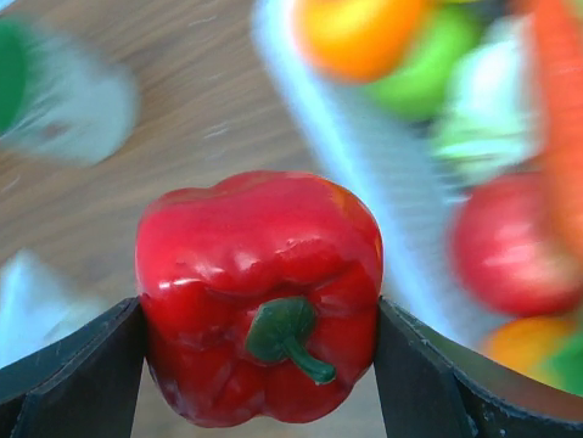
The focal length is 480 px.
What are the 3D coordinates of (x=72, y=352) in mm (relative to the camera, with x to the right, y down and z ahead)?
(-45, 27, 94)

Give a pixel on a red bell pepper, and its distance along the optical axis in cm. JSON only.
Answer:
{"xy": [261, 280], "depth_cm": 12.1}

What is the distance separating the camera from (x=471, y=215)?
25.5cm

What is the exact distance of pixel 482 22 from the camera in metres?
0.283

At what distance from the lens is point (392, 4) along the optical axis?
0.246 m

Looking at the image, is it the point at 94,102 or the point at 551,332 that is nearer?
the point at 551,332

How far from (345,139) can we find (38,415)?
0.226m

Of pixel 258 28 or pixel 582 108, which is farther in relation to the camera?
pixel 258 28

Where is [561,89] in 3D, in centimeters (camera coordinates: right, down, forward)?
(11.4, -5.5, 21.2)

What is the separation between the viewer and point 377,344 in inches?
5.49

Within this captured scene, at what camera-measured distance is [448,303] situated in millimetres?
254

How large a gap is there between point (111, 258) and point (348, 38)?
1.059 feet

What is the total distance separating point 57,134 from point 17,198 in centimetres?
17.0

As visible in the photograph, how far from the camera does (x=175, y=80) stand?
0.451 metres

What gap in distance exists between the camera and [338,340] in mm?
134

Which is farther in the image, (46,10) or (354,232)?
(46,10)

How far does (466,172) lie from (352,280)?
198 mm

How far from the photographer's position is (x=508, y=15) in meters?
0.266
